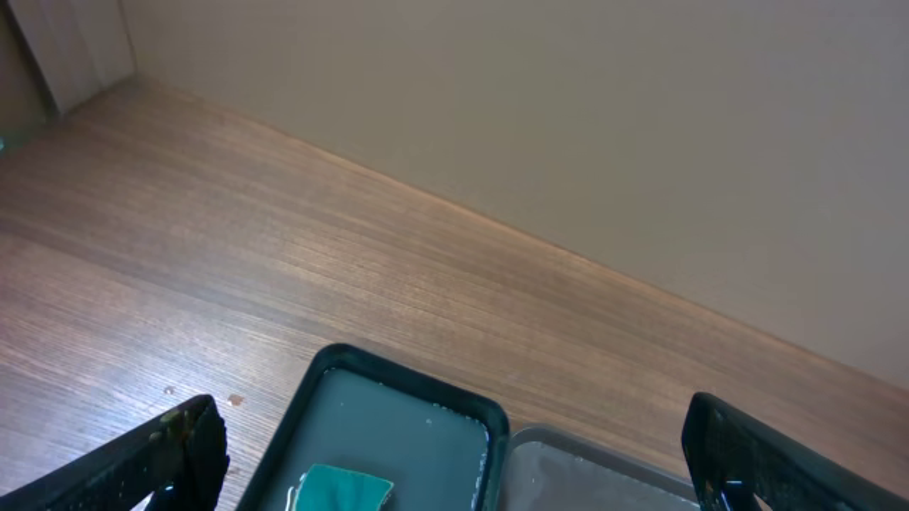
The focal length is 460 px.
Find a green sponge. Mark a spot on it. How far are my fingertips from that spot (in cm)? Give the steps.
Where the fingertips would meet: pixel (450, 419), depth ≈ 9.5 cm
Green sponge: pixel (335, 488), depth ≈ 35.3 cm
Ahead = object depth − fingertip depth = 35.3 − 9.5 = 25.8 cm
Right of the fingertips ≈ -9.1 cm
Down from the fingertips ≈ 14.6 cm
Straight-line distance = √(ahead² + right² + down²) = √(25.8² + (-9.1)² + 14.6²) = 31.0 cm
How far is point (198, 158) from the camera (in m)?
0.561
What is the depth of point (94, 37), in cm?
54.5
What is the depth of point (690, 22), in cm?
40.8
